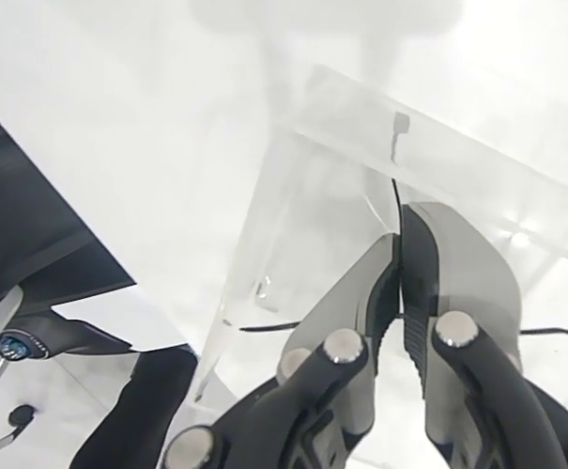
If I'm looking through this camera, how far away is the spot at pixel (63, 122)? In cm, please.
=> 14.7 centimetres.
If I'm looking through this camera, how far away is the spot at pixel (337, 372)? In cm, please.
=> 8.2 centimetres.
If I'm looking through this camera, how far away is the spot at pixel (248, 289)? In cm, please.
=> 16.3 centimetres.
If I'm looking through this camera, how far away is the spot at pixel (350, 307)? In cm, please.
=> 9.7 centimetres.
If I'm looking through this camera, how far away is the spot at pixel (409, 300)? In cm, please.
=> 10.8 centimetres.
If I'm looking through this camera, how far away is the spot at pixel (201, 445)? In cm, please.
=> 7.9 centimetres.
